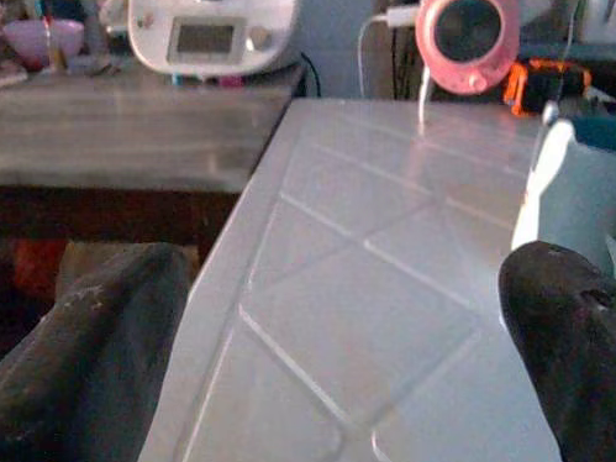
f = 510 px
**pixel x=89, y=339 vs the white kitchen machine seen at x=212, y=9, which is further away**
white kitchen machine seen at x=212, y=9

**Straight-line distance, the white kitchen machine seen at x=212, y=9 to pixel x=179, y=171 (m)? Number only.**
0.442

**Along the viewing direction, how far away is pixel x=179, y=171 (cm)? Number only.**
45.2

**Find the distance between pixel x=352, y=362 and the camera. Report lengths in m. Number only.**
0.223

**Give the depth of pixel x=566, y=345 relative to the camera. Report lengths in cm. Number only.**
7.5

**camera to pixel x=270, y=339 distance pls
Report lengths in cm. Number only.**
23.9

